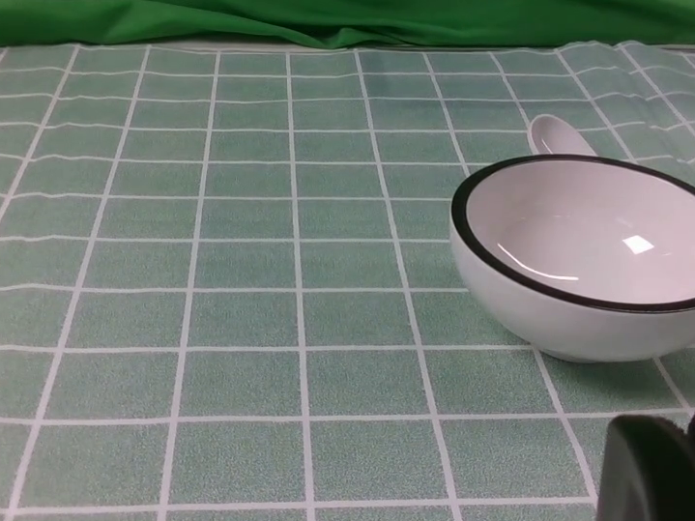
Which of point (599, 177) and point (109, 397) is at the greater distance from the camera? point (599, 177)
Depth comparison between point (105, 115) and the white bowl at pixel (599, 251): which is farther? point (105, 115)
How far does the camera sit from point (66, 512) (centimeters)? 28 cm
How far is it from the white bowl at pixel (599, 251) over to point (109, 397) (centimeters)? 21 cm
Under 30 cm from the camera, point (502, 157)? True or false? false
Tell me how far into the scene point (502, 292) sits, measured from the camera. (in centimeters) 31 cm
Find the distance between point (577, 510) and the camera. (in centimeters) 29 cm
